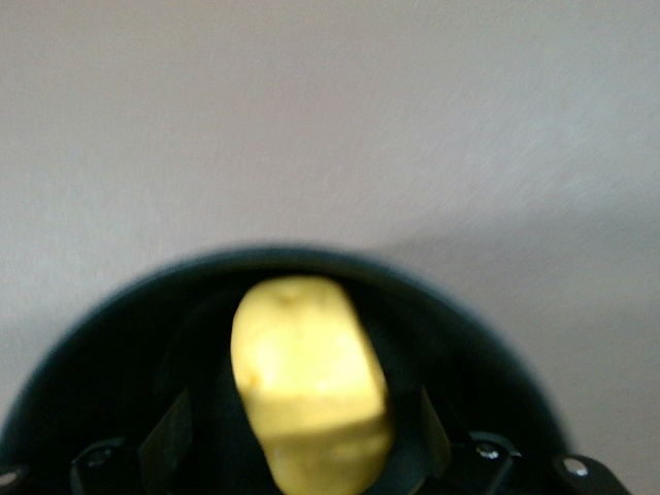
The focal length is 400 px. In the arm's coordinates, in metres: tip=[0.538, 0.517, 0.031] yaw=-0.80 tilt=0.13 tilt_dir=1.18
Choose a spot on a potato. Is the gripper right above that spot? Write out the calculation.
Potato: at (306, 381)
Where the gripper would land: (306, 394)
Offset right in the picture ≈ 0.003 m
Offset up in the picture ≈ 0.014 m
Picture right, in the arm's axes = (cos(yaw), sin(yaw)) = (cos(-0.80), sin(-0.80)) = (0.697, -0.717)
Picture up, in the arm's axes = (-sin(yaw), cos(yaw)) = (0.717, 0.697)
Move = offset right · picture right + offset up · picture up = 0.003 · (0.697, -0.717) + 0.014 · (0.717, 0.697) = (0.012, 0.008) m
Target = tip + move = (0.538, 0.517) + (0.012, 0.008) = (0.550, 0.525) m
Distance to move = √(0.012² + 0.008²) = 0.014 m
Lined up (within 0.02 m)? 0.014 < 0.02, so yes
